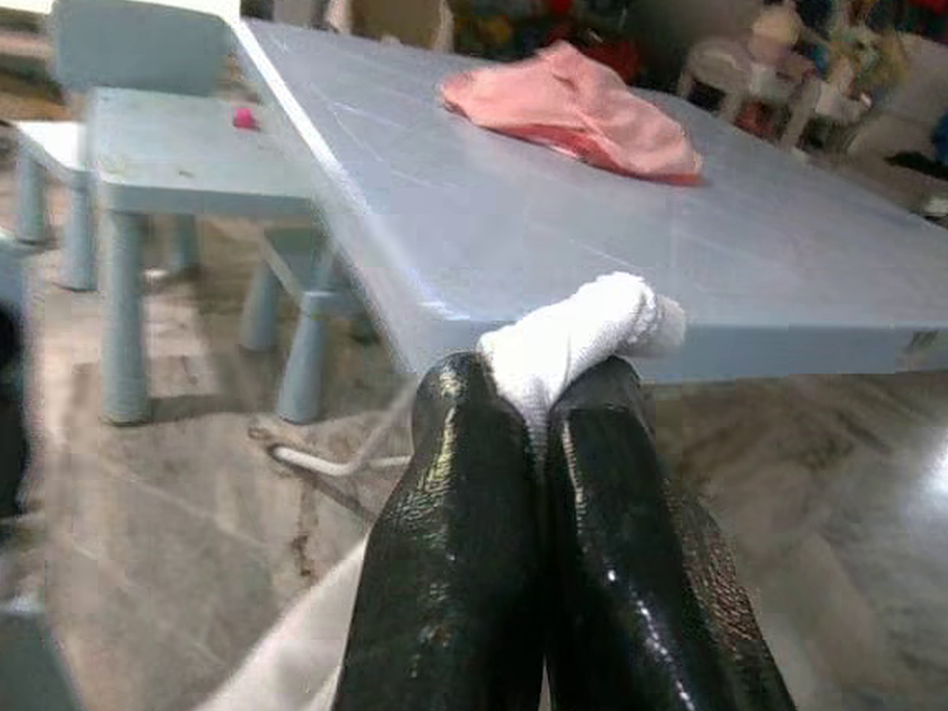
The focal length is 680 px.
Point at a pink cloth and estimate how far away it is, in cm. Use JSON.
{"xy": [560, 98], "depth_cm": 63.6}
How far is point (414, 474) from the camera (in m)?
0.07
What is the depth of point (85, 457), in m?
1.14
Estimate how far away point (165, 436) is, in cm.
122.8
